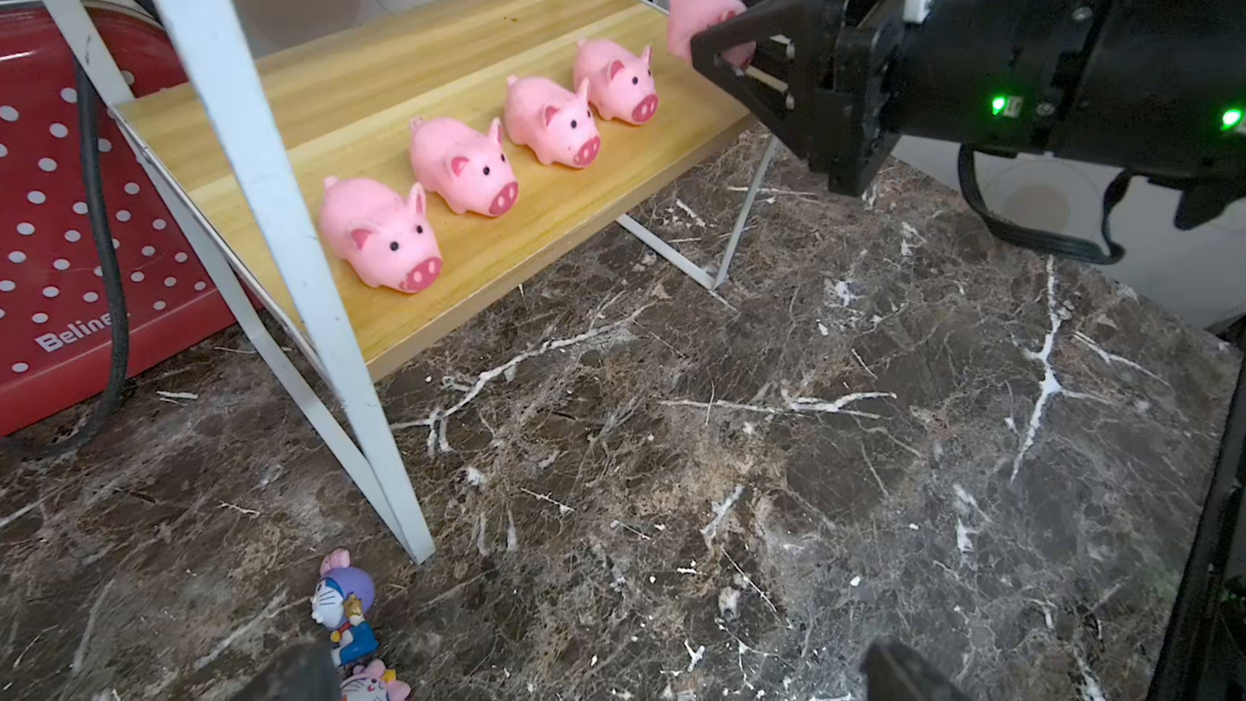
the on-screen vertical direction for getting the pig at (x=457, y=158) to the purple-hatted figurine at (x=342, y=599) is down
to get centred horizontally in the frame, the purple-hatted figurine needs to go right.
